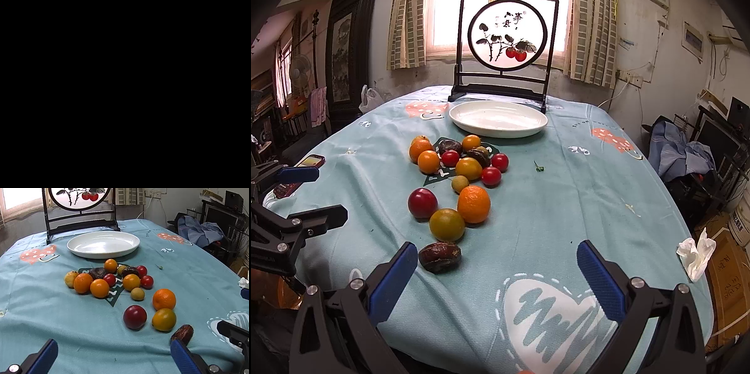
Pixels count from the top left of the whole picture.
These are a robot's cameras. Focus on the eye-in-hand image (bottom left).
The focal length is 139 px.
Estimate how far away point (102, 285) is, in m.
0.27
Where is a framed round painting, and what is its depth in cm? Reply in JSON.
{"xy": [80, 193], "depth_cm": 49.3}
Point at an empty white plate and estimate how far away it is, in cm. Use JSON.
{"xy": [103, 245], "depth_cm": 48.2}
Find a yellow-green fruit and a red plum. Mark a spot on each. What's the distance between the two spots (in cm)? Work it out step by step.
Yellow-green fruit: at (163, 319), depth ≈ 20.5 cm
Red plum: at (135, 316), depth ≈ 21.0 cm
Gap in the image plane ≈ 4.5 cm
Depth gap = 21.0 - 20.5 = 0.5 cm
Total distance = √(gap in the image plane² + depth gap²) = √(4.5² + 0.5²) = 4.5 cm
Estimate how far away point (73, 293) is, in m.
0.29
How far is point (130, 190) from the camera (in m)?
0.89
